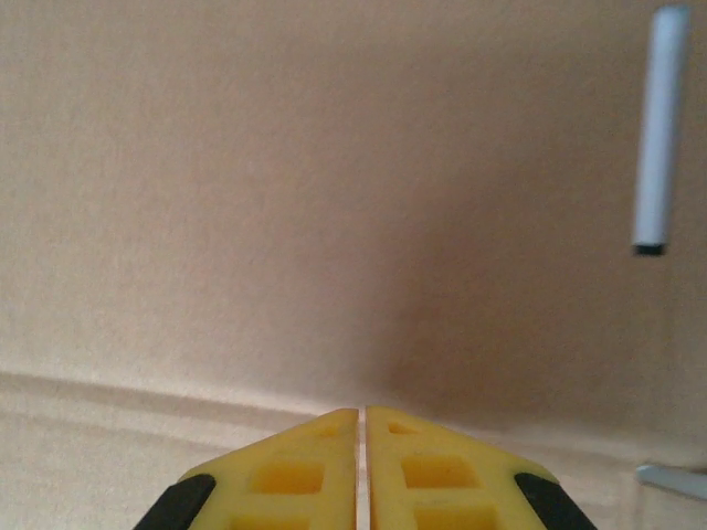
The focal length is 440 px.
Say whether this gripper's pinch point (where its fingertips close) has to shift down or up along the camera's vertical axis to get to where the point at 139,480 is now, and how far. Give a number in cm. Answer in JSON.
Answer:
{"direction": "down", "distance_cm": 3.0}

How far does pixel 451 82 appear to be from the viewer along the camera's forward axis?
0.112 m

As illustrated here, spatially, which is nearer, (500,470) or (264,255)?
(500,470)

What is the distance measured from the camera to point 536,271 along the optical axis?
0.358ft

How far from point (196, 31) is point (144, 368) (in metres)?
0.100

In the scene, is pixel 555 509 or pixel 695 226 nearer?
pixel 555 509

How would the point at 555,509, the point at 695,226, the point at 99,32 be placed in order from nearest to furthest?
the point at 555,509 → the point at 695,226 → the point at 99,32

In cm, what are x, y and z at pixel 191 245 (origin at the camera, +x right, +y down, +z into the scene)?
(-4.7, -0.7, 12.7)

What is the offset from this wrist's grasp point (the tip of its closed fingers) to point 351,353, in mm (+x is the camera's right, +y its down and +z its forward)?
(-2, -12, 26)

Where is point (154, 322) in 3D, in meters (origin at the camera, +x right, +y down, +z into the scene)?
(-0.060, 0.016, 0.130)

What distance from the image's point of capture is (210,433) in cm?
12.7

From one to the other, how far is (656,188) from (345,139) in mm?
78

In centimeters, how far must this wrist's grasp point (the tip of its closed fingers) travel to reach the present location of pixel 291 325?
4.0

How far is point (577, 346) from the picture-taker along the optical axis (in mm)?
108

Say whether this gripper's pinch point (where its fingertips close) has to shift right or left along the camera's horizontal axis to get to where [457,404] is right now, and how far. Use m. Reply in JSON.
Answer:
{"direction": "right", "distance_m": 0.025}

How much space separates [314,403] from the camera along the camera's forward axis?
12.1 centimetres

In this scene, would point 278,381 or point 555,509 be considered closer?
point 555,509

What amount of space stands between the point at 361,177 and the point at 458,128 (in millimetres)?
28

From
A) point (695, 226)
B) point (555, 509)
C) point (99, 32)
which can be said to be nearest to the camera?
point (555, 509)

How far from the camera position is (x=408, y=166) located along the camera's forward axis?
114mm

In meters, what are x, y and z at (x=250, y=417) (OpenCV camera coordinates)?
(-0.030, 0.043, 0.125)

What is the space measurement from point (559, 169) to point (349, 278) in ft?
0.196

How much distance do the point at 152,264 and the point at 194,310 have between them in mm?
19

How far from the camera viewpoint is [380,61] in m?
0.115

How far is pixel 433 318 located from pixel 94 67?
0.413 ft

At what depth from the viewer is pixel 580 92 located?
106 millimetres

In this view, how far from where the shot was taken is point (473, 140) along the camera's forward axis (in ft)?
0.365
